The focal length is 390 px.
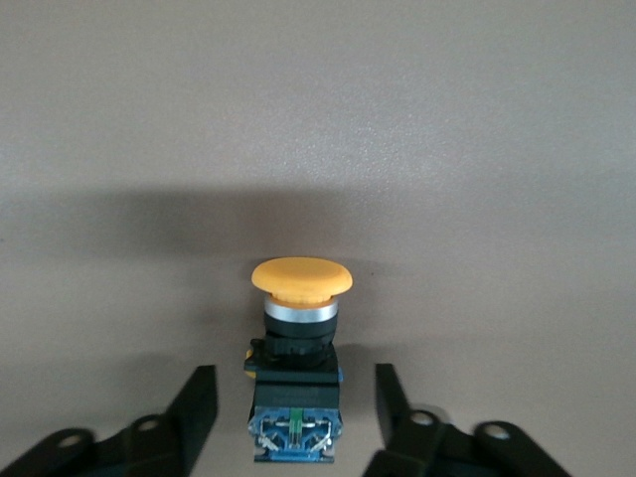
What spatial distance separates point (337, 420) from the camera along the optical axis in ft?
0.464

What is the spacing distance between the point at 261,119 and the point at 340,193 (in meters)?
0.043

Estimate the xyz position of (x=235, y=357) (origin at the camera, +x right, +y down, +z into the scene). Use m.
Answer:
(-0.037, 0.051, 0.166)

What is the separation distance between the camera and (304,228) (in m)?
0.161

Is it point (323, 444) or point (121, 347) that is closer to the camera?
point (323, 444)

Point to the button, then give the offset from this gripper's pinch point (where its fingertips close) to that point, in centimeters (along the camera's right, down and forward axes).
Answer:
(296, 369), offset (0.2, -1.3, -2.4)

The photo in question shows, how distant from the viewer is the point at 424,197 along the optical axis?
0.163m

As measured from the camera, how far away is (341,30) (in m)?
0.151

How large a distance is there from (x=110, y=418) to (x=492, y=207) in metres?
0.189

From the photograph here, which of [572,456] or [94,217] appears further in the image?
[572,456]

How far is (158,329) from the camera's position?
16.2 cm

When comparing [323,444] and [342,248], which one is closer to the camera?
[323,444]

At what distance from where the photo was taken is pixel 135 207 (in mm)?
154

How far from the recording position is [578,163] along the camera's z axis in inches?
6.52

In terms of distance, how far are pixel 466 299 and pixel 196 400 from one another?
0.387 feet

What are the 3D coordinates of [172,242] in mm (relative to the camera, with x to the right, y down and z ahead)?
(-61, 1, 157)

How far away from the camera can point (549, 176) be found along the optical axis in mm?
165

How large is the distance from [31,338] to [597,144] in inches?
10.01
